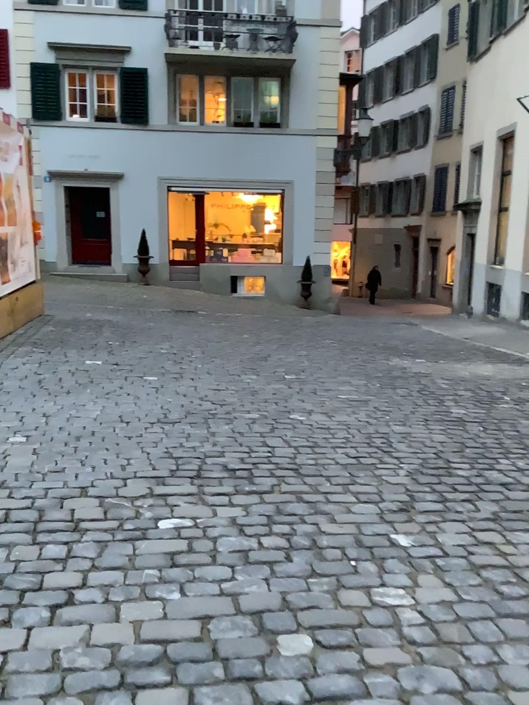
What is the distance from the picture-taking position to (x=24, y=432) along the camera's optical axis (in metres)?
4.66

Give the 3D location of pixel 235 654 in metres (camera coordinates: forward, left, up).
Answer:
(2.35, 0.09, -0.93)

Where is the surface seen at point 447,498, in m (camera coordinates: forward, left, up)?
(3.90, -0.94, -0.75)

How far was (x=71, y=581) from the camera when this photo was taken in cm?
279

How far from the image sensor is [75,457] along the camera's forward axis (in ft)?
13.9

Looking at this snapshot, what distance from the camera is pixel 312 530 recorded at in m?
3.39

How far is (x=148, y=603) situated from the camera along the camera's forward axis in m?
2.66

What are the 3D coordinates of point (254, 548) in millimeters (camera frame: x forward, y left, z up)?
(3177, 44, -819)

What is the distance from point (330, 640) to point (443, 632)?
15.3 inches

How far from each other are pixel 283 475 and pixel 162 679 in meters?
1.98

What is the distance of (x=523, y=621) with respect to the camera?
2608mm

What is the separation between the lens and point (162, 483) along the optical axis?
3910 mm

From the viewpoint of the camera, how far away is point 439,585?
2.88 m

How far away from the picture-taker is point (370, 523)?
3507 millimetres
